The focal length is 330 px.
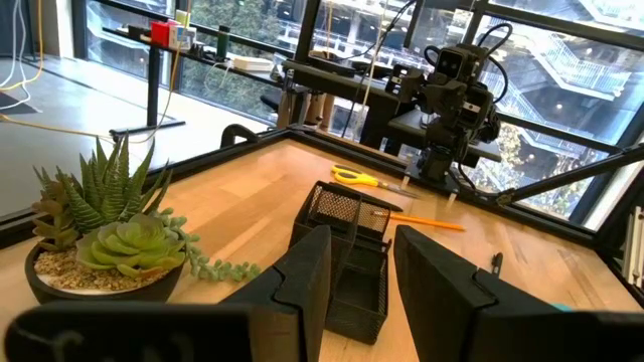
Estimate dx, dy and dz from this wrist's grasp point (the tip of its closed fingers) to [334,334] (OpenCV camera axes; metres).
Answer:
(-0.001, 0.121, 0.194)

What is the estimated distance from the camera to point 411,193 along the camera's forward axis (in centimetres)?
68.4

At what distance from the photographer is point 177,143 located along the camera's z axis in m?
2.767

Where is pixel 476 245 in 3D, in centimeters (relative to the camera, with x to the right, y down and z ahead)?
(25.5, 10.2, 54.5)

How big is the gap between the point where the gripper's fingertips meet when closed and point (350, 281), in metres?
0.279

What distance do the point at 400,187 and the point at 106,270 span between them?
56.6 cm

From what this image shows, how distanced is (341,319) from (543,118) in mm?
3008

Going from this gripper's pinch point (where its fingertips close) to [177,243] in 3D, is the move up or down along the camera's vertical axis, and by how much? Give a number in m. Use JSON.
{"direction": "down", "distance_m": 0.030}

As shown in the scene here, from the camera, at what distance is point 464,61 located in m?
0.547

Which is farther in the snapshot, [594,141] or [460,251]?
[594,141]

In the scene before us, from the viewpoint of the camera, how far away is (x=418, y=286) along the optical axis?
8.2 centimetres

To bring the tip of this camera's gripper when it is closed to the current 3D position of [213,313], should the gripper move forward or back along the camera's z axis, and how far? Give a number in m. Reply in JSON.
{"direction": "back", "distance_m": 0.074}

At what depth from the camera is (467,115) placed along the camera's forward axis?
0.544m

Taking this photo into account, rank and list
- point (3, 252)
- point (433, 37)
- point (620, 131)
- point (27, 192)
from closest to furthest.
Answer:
point (3, 252) < point (433, 37) < point (27, 192) < point (620, 131)

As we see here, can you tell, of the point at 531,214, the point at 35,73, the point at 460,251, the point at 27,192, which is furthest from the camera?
the point at 35,73

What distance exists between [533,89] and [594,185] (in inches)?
33.72

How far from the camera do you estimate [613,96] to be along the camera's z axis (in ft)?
8.104

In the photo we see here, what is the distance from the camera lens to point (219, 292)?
0.315 m

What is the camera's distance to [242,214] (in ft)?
1.485

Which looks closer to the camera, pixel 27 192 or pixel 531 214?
pixel 531 214

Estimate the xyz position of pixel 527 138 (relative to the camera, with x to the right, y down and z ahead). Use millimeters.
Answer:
(1687, -388, 2689)

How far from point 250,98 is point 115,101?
53.67 inches

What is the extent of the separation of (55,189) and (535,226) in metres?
0.787

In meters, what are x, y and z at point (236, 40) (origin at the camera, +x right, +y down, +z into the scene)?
(-0.880, -1.445, 3.248)

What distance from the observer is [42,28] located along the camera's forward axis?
351.5cm

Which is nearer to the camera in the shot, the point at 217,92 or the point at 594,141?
the point at 594,141

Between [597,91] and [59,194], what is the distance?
3.294m
